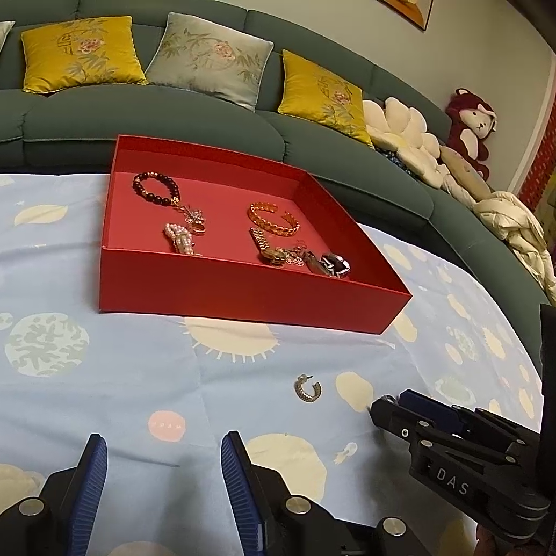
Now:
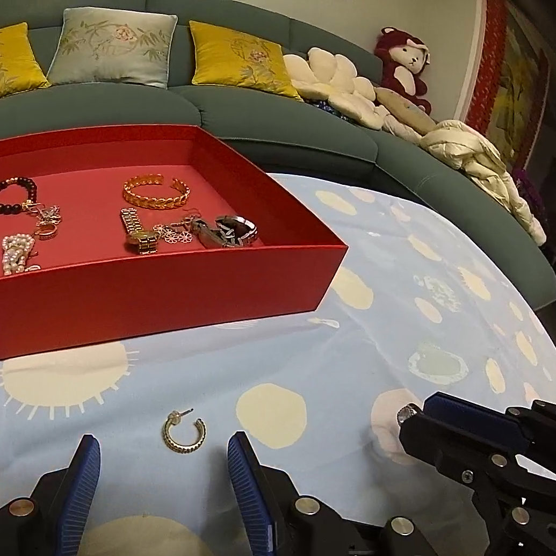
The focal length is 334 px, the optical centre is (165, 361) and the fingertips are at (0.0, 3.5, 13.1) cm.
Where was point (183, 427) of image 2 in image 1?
[307, 385]
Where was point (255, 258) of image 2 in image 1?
[348, 289]
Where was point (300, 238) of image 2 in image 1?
[379, 282]
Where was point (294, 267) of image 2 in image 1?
[373, 301]
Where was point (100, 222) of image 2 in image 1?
[233, 231]
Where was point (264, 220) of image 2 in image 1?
[354, 262]
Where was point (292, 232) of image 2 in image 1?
[374, 276]
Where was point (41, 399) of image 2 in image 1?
[223, 347]
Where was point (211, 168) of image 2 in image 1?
[312, 209]
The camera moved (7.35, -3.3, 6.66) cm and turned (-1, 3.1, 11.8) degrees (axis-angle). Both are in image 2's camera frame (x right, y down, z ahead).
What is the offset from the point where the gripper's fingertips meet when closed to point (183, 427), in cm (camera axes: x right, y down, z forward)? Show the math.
Match in image 1: (307, 385)
Lens distortion: too large to triangulate
Depth ≈ 13.8 cm
Right of the camera = (x − centre x) × depth ÷ focal length = (183 − 165) × 13.8 ÷ 334 = 0.7 cm
Down from the camera = (y − centre y) × depth ÷ focal length = (427 − 361) × 13.8 ÷ 334 = 2.7 cm
Offset = (right, down, depth) − fingertips = (0.7, 2.7, 13.8) − (0.0, 3.5, 13.1) = (0.7, -0.8, 0.7) cm
Is that point where the fingertips would close? maybe
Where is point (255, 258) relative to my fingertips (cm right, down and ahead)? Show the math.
Match in image 1: (348, 289)
Lens distortion: too large to triangulate
Depth ≈ 14.2 cm
Right of the camera ≈ 4.1 cm
Down from the camera ≈ -4.7 cm
Offset = (right, down, depth) − fingertips = (4.1, -4.7, 14.2) − (0.0, 3.5, 13.1) = (4.1, -8.2, 1.1) cm
Is that point where the fingertips would close? no
